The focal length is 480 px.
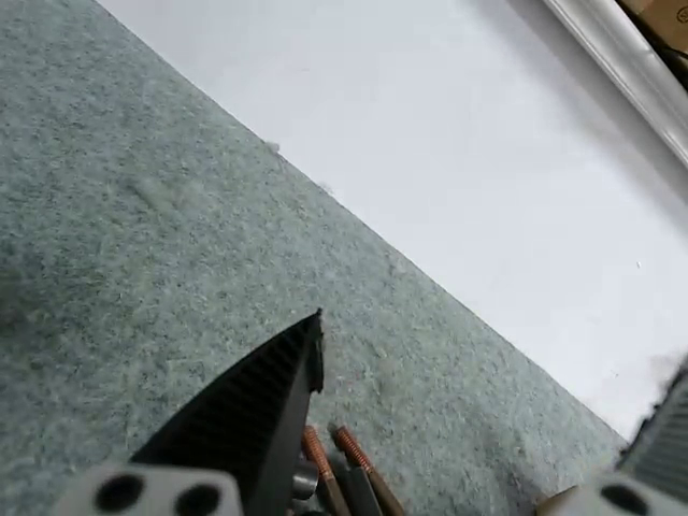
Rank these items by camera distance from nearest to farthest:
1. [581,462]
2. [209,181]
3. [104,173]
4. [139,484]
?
[139,484] < [104,173] < [209,181] < [581,462]

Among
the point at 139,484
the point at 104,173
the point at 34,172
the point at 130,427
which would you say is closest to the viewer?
the point at 139,484

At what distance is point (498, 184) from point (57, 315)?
0.371 meters

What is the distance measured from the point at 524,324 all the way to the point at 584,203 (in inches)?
5.85

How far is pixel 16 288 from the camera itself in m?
0.206

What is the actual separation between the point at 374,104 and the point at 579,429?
1.333 feet

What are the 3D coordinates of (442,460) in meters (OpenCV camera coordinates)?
(0.066, 0.137, 0.330)

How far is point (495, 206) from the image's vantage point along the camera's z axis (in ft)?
1.521

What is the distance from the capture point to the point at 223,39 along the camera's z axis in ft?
1.322

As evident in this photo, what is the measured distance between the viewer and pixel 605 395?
580 millimetres

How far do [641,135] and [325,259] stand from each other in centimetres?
29.5

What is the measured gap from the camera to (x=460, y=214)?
470 millimetres

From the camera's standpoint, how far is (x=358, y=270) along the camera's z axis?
1.367 feet

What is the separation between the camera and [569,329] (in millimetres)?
533

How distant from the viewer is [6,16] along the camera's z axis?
12.17 inches

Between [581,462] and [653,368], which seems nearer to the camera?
[581,462]

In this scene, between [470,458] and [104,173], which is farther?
[470,458]

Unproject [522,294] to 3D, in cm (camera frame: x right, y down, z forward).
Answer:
(18.8, 3.8, 51.4)

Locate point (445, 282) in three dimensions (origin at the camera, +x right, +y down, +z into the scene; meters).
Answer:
(0.105, 0.025, 0.511)

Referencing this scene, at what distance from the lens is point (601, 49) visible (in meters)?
0.382

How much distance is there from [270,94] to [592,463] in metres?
0.480

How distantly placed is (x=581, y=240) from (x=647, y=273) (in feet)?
0.271

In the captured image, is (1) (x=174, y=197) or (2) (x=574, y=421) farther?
(2) (x=574, y=421)
